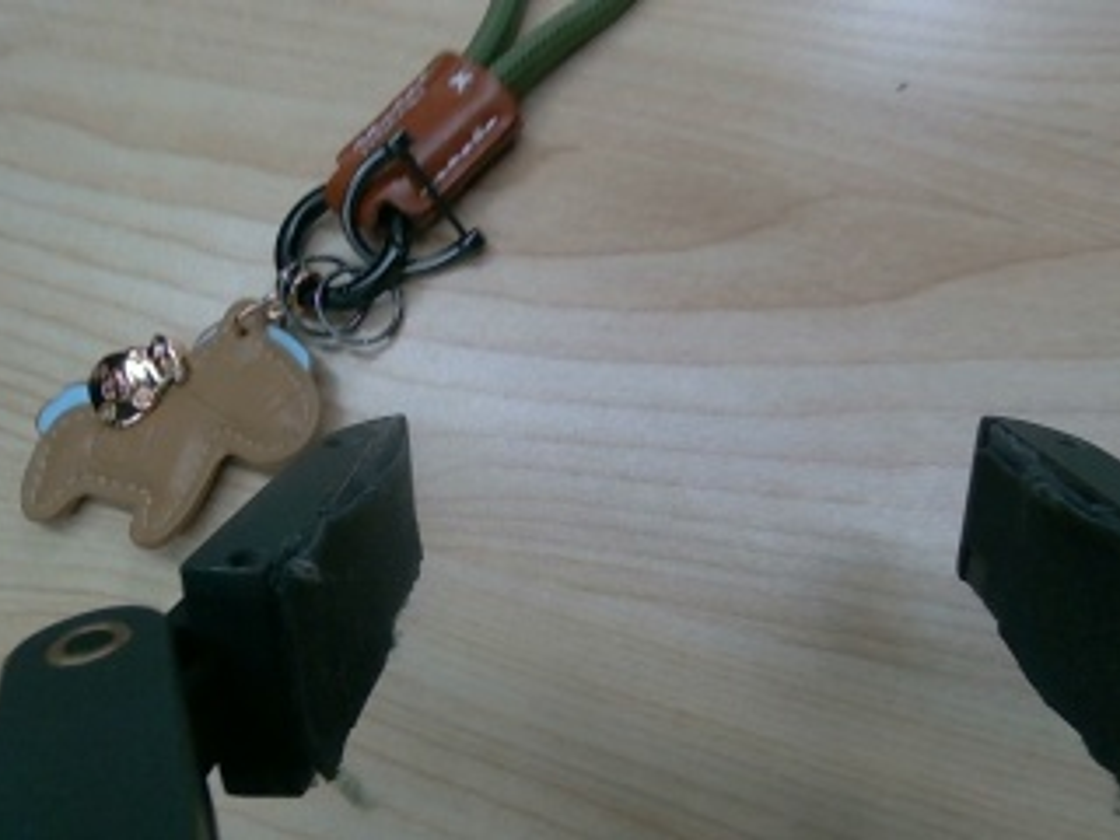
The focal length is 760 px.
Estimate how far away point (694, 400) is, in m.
0.137
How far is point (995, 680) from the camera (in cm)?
12.0
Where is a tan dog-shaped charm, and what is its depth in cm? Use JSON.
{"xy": [173, 411], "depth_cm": 13.9}
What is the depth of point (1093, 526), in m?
0.072
